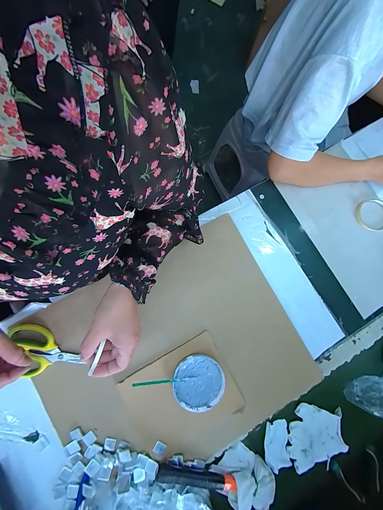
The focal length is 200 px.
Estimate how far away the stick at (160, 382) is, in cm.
37.7
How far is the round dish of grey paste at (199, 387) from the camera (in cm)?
39.3
